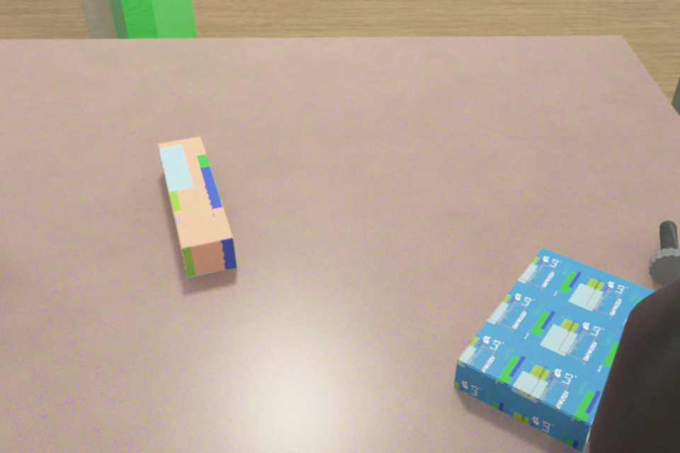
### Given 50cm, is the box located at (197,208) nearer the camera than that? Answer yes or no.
No.

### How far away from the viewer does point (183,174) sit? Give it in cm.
76.9

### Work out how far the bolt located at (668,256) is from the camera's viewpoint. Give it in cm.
66.0

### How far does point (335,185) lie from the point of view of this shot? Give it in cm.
81.6

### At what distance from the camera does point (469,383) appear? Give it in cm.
57.6

